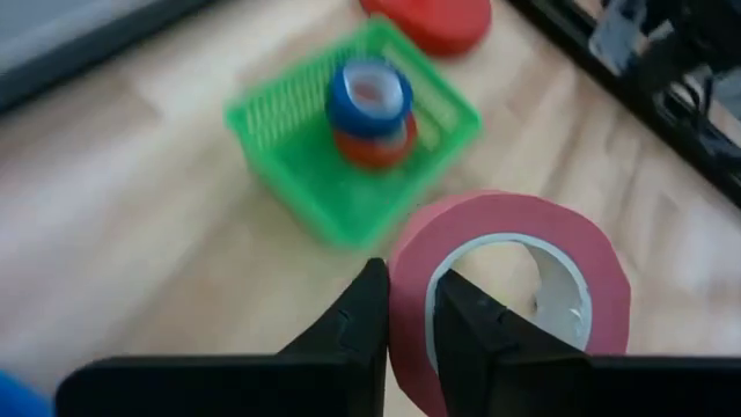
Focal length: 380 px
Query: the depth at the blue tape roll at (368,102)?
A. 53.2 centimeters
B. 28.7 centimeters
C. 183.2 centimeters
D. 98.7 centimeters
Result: B.
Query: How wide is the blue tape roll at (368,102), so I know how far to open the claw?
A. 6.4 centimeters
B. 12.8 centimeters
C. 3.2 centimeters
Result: A.
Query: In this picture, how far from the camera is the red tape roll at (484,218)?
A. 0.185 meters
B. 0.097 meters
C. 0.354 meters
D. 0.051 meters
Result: B.
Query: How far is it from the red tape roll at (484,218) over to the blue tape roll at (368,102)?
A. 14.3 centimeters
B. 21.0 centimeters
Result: B.
